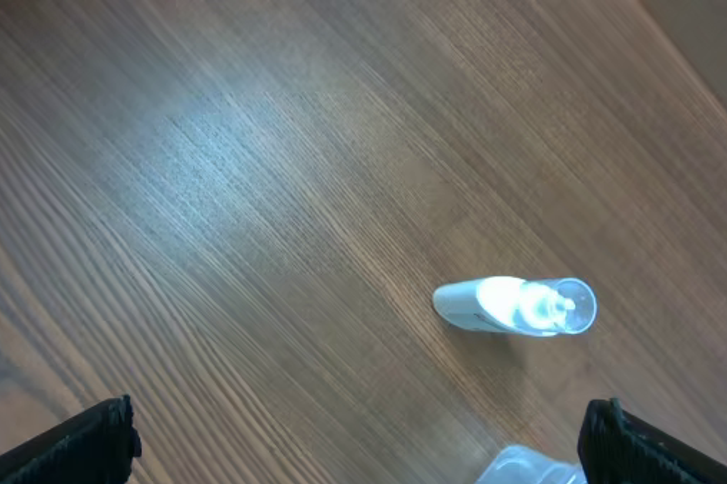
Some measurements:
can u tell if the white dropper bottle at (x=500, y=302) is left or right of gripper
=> Right.
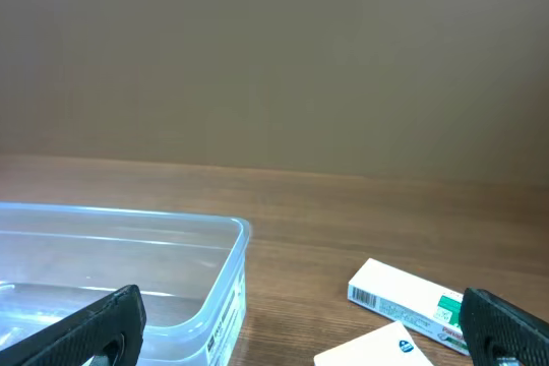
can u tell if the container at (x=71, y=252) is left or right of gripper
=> Left.
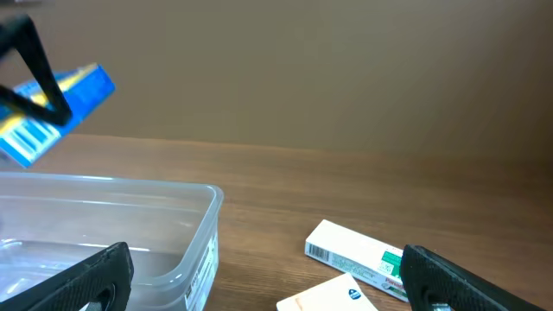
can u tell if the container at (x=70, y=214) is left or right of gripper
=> Left.
